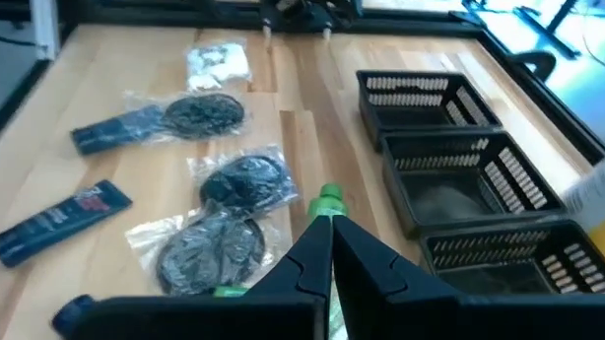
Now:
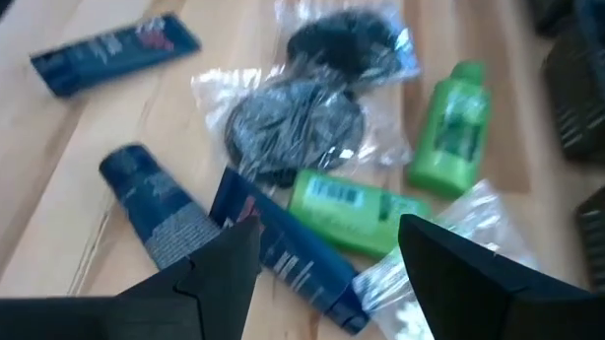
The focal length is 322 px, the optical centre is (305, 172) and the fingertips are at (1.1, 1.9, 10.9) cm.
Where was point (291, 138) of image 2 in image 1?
[209, 264]
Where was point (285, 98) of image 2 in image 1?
[201, 233]
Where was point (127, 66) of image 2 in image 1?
[70, 230]
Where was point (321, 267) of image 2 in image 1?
out of view
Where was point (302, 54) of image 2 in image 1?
[212, 197]
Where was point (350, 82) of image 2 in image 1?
[249, 212]
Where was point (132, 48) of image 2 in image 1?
[74, 215]
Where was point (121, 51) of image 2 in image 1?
[65, 219]
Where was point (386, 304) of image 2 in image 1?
out of view
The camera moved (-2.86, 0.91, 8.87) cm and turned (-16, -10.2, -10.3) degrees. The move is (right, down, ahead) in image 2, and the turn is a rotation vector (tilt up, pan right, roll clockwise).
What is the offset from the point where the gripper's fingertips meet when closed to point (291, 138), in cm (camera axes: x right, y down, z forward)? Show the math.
Same point in image 1: (209, 264)
Lens distortion: small
Corrected for the turn = (209, 264) rotated by (16, 10.2, 10.3) degrees = (265, 158)
Disparity in x = 265 - 291 = -26 px
Pixels from centre = 265 - 305 = -40 px
Depth = (focal length · move right - pixels from centre · move ahead) / disparity = (322 · (-2.86) - (-40) · 8.87) / (-26) = (-920.92 - (-354.8)) / (-26) = -566.12 / (-26) = 21.8 cm
Right of the camera = (x - centre x) · depth / focal length = (291 - 305) · 21.8 / 322 = -0.9 cm
Down from the camera = (y - centre y) · depth / focal length = (138 - 172) · 21.8 / 322 = -2.3 cm
From the fingertips = (right, down, depth) - fingertips = (-0.9, -2.3, 21.8) - (1.1, 1.9, 10.9) = (-2.0, -4.2, 10.9) cm
Would closing now pinch that exact spot? no
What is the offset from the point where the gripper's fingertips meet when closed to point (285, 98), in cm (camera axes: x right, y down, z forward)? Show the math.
Same point in image 1: (201, 233)
Lens distortion: small
Corrected for the turn = (201, 233) rotated by (16, 10.2, 10.3) degrees = (261, 128)
Disparity in y = 128 - 98 = 30 px
Pixels from centre = 128 - 172 = -44 px
Depth = (focal length · move down - pixels from centre · move ahead) / disparity = (322 · 0.91 - (-44) · 8.87) / 30 = (293.02 - (-390.28)) / 30 = 683.3 / 30 = 22.8 cm
Right of the camera = (x - centre x) · depth / focal length = (285 - 305) · 22.8 / 322 = -1.4 cm
Down from the camera = (y - centre y) · depth / focal length = (98 - 172) · 22.8 / 322 = -5.2 cm
From the fingertips = (right, down, depth) - fingertips = (-1.4, -5.2, 22.8) - (1.1, 1.9, 10.9) = (-2.5, -7.1, 11.9) cm
Would closing now pinch that exact spot? no
